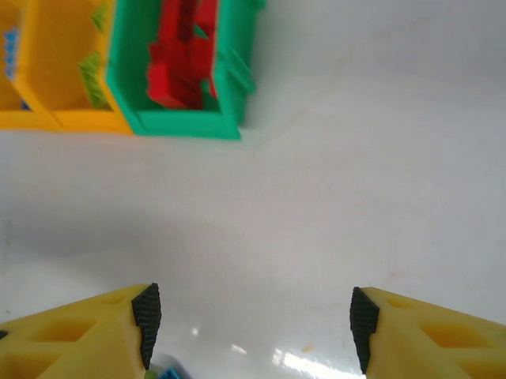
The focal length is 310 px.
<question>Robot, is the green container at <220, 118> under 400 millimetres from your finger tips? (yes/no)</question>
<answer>Yes</answer>
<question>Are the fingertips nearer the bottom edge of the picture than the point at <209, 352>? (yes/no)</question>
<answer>No</answer>
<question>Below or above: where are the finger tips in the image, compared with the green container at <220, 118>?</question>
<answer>Below</answer>
